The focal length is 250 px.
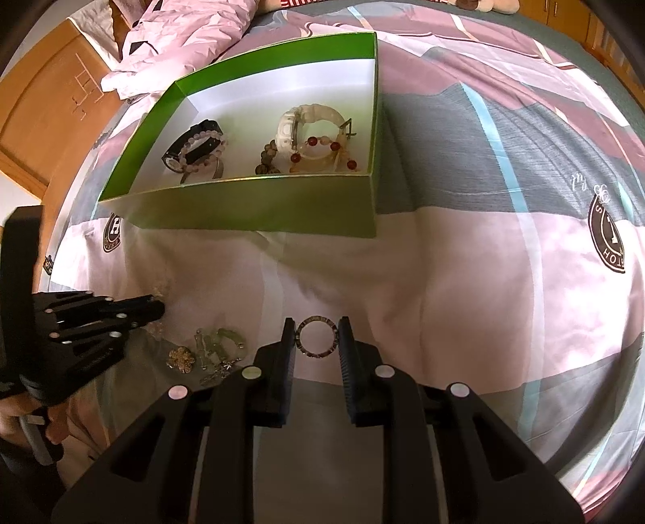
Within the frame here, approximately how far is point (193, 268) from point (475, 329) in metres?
0.230

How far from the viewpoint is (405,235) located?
16.9cm

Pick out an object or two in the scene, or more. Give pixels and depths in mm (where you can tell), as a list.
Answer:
- pale orange wooden cabinet (48,121)
- shallow green cardboard box (258,210): 160 mm
- small round metal ring (317,337)
- soft cotton-like bedsheet (464,258): 153 mm

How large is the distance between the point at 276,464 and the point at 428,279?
0.173 meters

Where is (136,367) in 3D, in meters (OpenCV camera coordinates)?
(-0.189, 0.108, 0.189)

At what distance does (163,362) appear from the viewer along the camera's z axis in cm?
18.3

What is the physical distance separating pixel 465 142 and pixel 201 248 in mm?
264

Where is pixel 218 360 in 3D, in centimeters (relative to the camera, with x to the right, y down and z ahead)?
(-7.8, 7.6, 17.2)

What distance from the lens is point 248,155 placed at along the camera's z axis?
0.763 feet

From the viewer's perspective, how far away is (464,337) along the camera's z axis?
0.137 metres

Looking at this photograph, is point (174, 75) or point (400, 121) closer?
point (400, 121)

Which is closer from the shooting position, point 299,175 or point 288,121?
point 299,175

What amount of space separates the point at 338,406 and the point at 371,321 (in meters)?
0.062

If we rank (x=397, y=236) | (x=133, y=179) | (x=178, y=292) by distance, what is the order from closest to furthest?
(x=397, y=236)
(x=178, y=292)
(x=133, y=179)

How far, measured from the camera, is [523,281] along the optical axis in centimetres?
13.5

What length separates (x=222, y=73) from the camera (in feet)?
0.754

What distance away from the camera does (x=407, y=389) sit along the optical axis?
0.228ft

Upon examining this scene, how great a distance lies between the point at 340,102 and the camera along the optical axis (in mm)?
230
